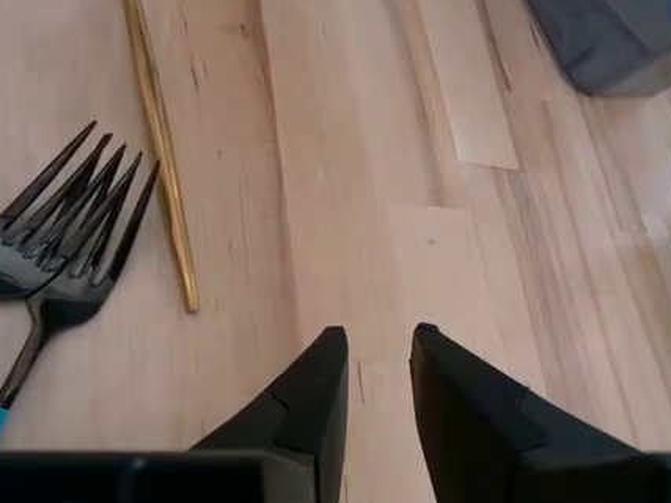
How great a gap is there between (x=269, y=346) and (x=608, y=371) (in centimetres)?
17.0

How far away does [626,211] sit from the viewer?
11.65 inches

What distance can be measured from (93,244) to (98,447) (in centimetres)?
5.8

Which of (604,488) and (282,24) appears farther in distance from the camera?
(282,24)

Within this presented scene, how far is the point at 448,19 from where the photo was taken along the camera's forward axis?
0.928 ft

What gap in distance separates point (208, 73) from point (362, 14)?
0.311ft

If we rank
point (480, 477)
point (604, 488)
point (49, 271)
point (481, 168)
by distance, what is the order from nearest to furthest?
point (604, 488), point (480, 477), point (49, 271), point (481, 168)

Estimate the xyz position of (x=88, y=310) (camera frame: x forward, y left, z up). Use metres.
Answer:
(0.146, 0.071, -0.017)

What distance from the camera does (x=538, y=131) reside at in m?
0.28

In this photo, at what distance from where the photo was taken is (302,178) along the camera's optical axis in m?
0.20

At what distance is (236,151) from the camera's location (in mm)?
190

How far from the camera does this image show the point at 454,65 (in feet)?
0.89

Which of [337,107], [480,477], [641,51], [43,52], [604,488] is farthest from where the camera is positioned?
[641,51]

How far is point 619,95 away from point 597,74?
0.136ft

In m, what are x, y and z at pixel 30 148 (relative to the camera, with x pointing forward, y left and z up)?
(0.157, 0.094, 0.032)

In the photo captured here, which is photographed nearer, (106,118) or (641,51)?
(106,118)

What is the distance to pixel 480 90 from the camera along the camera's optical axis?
0.27 m

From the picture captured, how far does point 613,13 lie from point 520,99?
0.07 meters

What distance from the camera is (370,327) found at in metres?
0.19

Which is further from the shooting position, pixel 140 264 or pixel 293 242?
pixel 293 242

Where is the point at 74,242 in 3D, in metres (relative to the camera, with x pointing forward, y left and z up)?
(0.150, 0.077, 0.003)

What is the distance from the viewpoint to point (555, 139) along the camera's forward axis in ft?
0.95

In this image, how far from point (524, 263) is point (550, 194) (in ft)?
0.17
